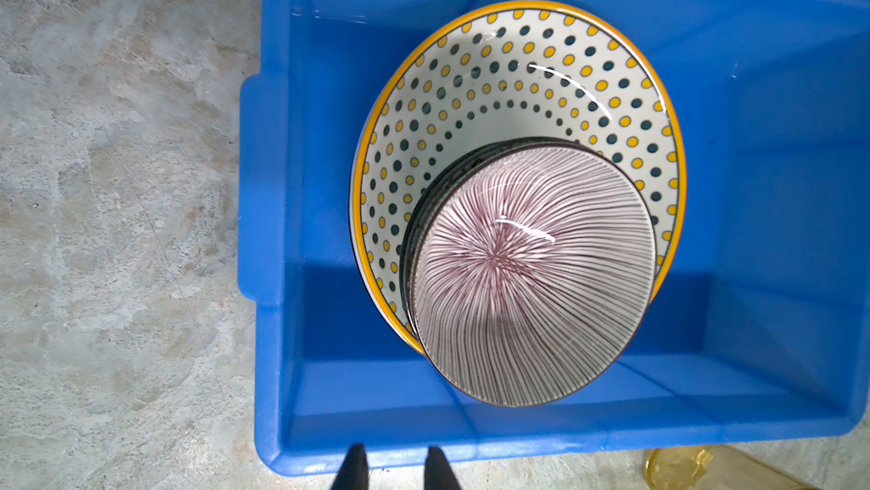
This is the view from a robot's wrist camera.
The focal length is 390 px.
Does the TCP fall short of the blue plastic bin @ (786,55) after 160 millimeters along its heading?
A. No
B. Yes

B. Yes

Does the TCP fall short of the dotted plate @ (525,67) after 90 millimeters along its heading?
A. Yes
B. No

A. Yes

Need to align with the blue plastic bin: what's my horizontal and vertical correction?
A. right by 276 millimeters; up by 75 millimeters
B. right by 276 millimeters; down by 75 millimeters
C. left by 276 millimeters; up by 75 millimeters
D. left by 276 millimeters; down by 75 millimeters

A. right by 276 millimeters; up by 75 millimeters

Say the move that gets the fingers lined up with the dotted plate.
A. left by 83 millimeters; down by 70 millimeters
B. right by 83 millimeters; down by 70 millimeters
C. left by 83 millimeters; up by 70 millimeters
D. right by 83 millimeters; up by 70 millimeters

D. right by 83 millimeters; up by 70 millimeters

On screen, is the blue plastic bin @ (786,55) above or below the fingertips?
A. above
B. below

A. above

